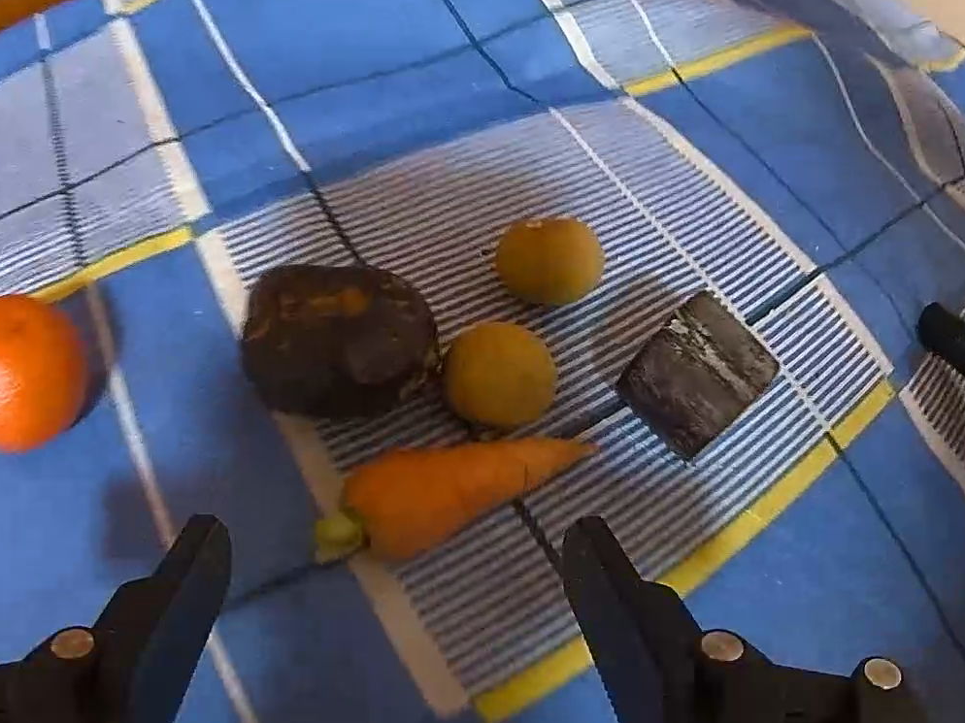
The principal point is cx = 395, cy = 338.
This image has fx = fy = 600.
1. With axes x right, y down, z forward, give the vector in cm that goes from the camera to the carrot.
(1.3, 2.6, 12.1)
2. Where in 3D space is the dark cut cylinder, relative to the camera? Use the camera axes x right, y down, z forward and give the answer in cm.
(6.7, 0.2, 11.9)
